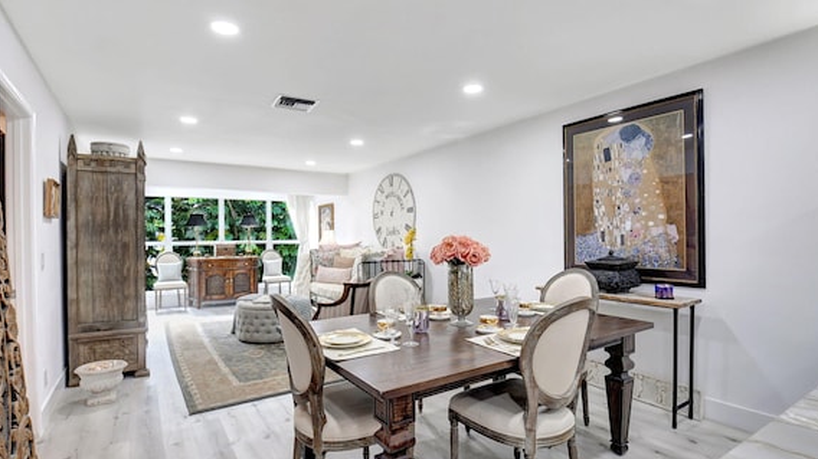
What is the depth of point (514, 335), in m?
2.077
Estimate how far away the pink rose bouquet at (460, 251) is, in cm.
235.7
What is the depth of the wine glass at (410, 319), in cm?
228.7
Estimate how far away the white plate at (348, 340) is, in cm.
202.9
